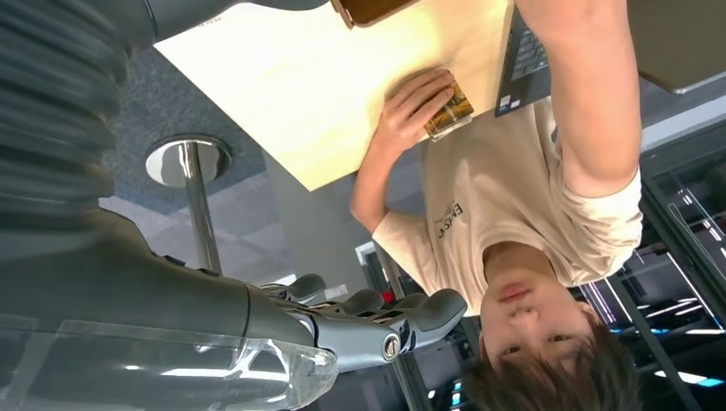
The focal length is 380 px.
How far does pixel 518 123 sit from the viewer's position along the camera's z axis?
2.377 feet

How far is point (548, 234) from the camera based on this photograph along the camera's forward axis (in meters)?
0.632

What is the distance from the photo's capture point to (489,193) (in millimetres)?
687

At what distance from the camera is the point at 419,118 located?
1.724 ft

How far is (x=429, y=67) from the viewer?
533 mm

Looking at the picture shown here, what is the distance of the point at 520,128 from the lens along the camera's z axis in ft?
2.360

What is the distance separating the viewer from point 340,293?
1071 mm
